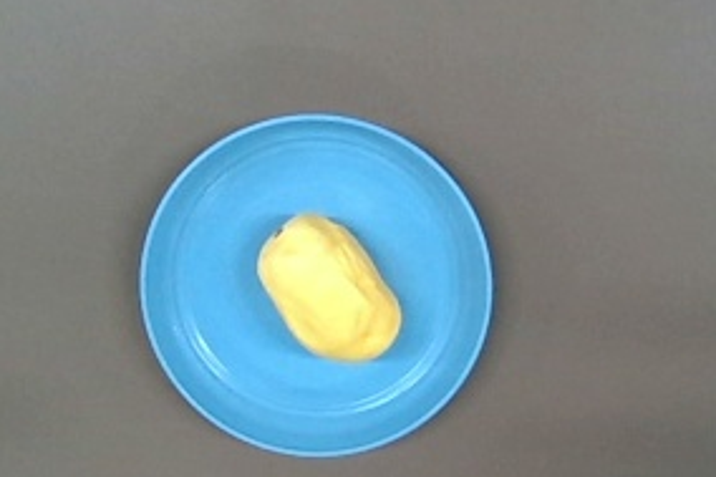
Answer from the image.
1. If a hook dragged the plate seen at (x=228, y=349) horizontally until it lined up with the picture's centre, would it move left or right?
right
2. Which item needs a wide doorway for the arm to carry it through, the plate seen at (x=228, y=349) or the potato?
the plate
